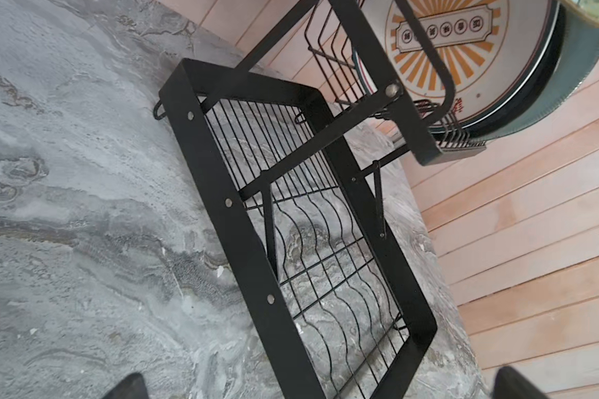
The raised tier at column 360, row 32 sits 231 mm from the gripper's fingertips.
